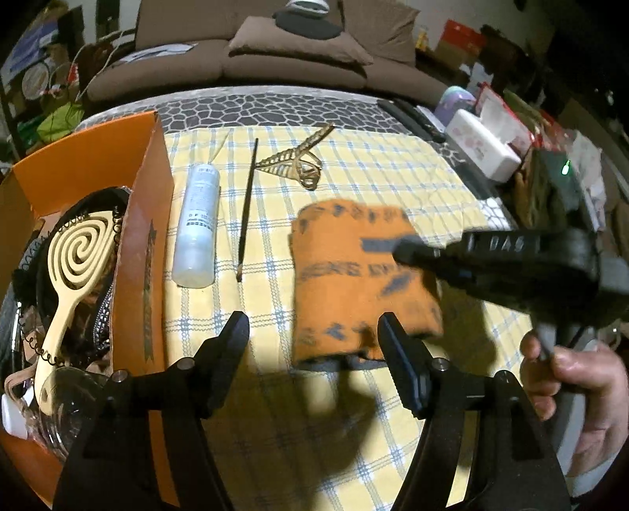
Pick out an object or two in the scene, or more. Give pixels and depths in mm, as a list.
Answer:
- orange box (146, 220): 130 mm

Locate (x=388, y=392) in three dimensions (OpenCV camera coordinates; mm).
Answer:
(60, 110, 164)

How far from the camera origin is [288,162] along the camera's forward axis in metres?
0.276

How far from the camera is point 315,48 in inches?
26.18

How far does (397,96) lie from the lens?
0.950 metres

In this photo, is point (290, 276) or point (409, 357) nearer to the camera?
point (409, 357)

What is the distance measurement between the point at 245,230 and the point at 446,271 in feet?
0.576

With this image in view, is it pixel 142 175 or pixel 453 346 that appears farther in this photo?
pixel 453 346

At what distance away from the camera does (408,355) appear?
79 millimetres

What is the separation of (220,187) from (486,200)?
0.438 m

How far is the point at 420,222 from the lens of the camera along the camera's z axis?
0.277 m

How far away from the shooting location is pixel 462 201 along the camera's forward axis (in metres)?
0.329

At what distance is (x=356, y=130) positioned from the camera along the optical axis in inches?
15.01

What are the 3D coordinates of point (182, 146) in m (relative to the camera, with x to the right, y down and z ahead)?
(-0.174, -0.144, 0.269)

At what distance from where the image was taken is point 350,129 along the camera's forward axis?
375 mm

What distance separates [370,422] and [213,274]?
169mm

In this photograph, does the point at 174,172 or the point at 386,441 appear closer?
the point at 386,441

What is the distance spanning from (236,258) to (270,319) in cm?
6.1
